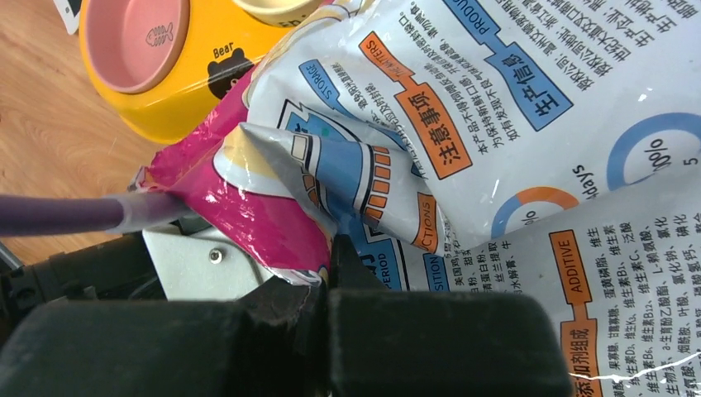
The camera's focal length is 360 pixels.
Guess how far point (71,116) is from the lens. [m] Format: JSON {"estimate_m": 0.419}
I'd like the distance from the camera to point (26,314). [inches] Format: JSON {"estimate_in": 5.9}
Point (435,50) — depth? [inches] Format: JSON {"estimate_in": 4.8}
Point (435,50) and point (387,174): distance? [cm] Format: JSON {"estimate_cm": 4.6}
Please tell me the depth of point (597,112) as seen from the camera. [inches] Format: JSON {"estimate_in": 4.1}
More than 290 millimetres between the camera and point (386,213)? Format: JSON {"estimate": false}
